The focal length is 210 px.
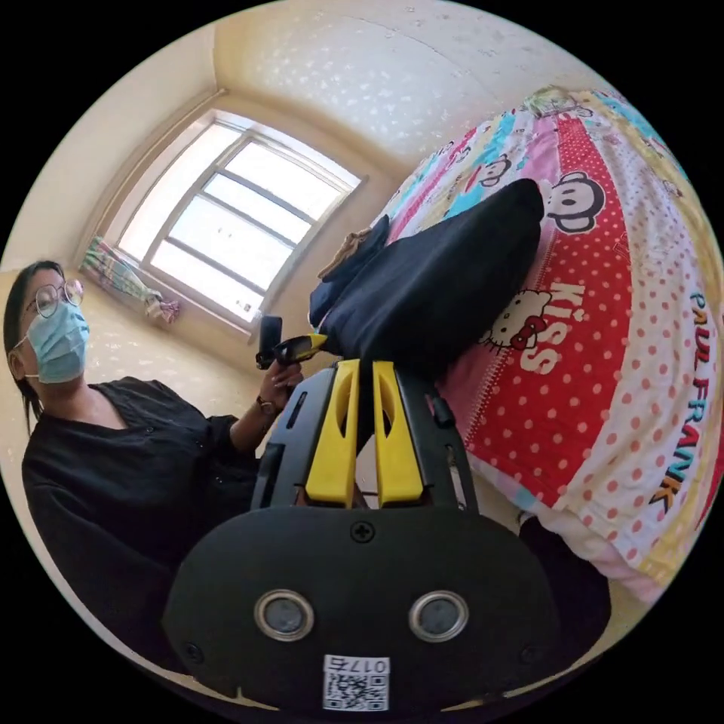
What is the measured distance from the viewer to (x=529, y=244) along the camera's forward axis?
18.1 cm

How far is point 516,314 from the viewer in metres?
0.19

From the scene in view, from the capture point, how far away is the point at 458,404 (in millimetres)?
224

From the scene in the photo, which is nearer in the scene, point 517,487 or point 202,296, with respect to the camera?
point 517,487

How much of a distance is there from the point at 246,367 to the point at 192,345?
0.58m

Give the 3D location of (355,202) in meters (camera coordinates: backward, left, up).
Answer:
(-1.674, 0.066, 1.628)

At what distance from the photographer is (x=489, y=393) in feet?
0.63

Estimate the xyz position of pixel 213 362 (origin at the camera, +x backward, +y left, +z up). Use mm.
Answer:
(-1631, 1348, 75)

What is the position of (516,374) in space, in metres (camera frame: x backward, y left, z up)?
(-0.172, -0.149, -0.004)

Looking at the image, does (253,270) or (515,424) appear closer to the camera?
(515,424)

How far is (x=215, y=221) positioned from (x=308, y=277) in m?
1.20

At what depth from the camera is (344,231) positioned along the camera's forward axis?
5.793ft

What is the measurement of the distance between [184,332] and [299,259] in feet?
4.27

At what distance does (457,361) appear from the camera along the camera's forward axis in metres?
0.24

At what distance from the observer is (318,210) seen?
1.84 m

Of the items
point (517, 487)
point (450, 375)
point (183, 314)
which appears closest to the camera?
point (517, 487)

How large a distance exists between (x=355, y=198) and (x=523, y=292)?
7.107 feet

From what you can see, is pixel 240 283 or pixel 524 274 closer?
pixel 524 274

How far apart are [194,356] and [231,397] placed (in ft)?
1.90

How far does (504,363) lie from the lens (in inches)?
7.37

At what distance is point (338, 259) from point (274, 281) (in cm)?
129.4

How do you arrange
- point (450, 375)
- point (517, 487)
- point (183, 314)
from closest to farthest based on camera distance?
point (517, 487) → point (450, 375) → point (183, 314)

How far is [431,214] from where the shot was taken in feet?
1.80
